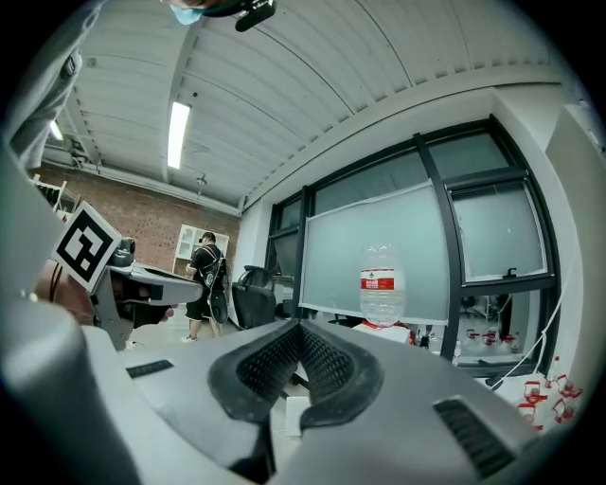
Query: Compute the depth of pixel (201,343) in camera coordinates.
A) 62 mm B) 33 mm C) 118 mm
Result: A
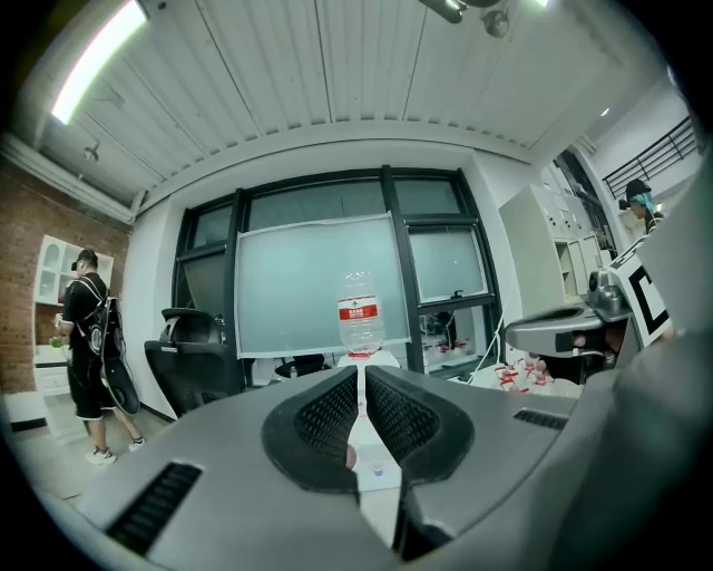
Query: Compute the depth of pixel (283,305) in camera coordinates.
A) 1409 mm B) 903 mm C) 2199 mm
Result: A
